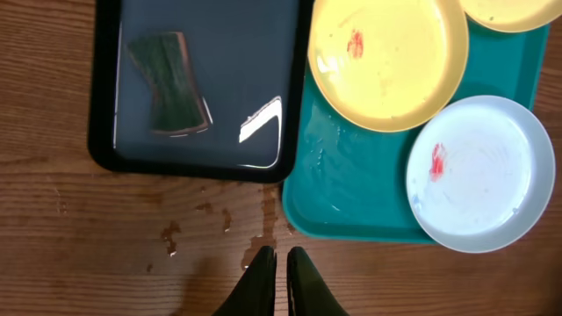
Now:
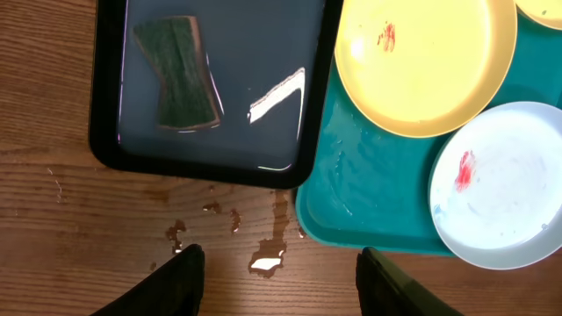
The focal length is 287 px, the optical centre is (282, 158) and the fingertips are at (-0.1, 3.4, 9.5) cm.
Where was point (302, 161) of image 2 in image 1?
[285, 157]
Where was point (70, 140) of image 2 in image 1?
[69, 148]
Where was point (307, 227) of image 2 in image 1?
[296, 223]
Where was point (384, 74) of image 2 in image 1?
[355, 76]
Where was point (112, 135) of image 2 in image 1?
[109, 141]
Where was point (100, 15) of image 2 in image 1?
[98, 34]
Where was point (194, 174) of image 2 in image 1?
[186, 173]
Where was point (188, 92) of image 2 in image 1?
[178, 99]
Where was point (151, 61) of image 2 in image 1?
[144, 72]
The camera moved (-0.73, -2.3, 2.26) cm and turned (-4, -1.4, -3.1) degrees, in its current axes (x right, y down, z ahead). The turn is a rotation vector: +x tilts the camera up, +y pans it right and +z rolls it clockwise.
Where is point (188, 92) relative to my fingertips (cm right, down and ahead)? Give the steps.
In image 1: (178, 99)
Lens distortion: small
With the camera's turn undone = (178, 99) rotated by (4, 1.4, 3.1) degrees = (188, 73)
Disparity in y = 73 − 92 = -19 px
Pixels from centre = 73 − 158 = -85 px
Depth = (focal length × move down − pixels from centre × move ahead) ÷ disparity = (287 × (-2.3) − (-85) × 2.26) ÷ (-19) = (-660.1 − (-192.1)) ÷ (-19) = -468 ÷ (-19) = 24.6 cm
Right of the camera = (x − centre x) × depth ÷ focal length = (188 − 282) × 24.6 ÷ 287 = -8.1 cm
Down from the camera = (y − centre y) × depth ÷ focal length = (92 − 158) × 24.6 ÷ 287 = -5.7 cm
From the fingertips = (right, down, depth) − fingertips = (-8.1, -5.7, 24.6) − (-0.1, 3.4, 9.5) = (-8.0, -9.1, 15.1) cm
Between the fingers? no
